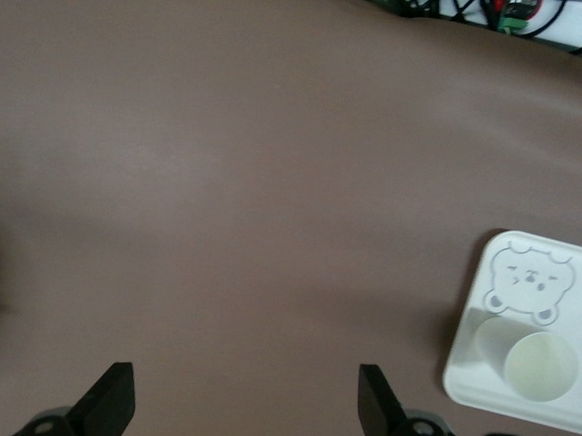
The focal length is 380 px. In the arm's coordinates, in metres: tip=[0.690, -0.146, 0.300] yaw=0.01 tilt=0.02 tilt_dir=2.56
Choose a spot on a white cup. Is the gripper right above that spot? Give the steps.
White cup: at (535, 359)
Going straight down, the gripper lands at: (266, 272)
Offset right in the picture ≈ 0.270 m
Offset up in the picture ≈ -0.079 m
Picture right, in the arm's axes = (cos(yaw), sin(yaw)) = (cos(0.01), sin(0.01)) = (1.000, 0.010)
Picture up, in the arm's axes = (-sin(yaw), cos(yaw)) = (-0.010, 1.000)
Move = offset right × picture right + offset up × picture up = 0.270 × (1.000, 0.010) + (-0.079) × (-0.010, 1.000) = (0.271, -0.076) m
Goal = tip + move = (0.690, -0.146) + (0.271, -0.076) = (0.961, -0.222) m
Distance to move = √(0.271² + (-0.076)²) = 0.281 m
Lined up (within 0.02 m)? 0.281 ≥ 0.02, so no
